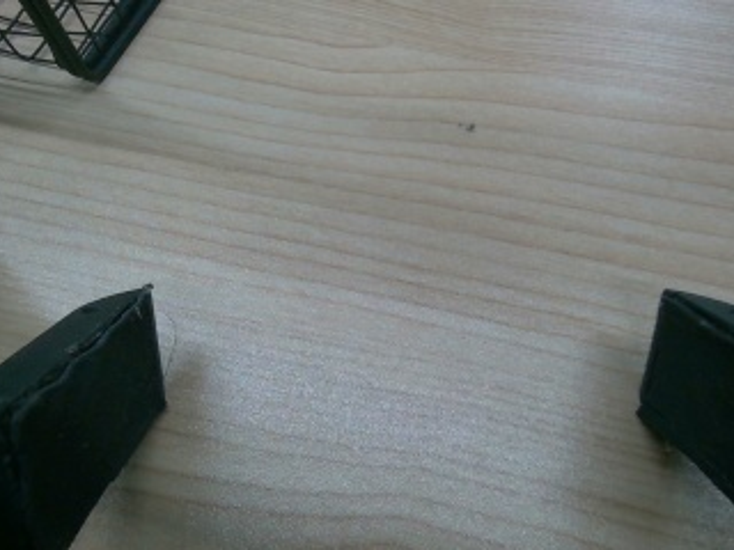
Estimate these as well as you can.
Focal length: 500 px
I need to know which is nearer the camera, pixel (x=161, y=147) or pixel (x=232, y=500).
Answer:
Pixel (x=232, y=500)
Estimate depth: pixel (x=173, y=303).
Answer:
Approx. 105 mm
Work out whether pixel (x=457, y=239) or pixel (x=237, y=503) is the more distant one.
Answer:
Pixel (x=457, y=239)
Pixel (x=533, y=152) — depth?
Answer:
Approx. 125 mm
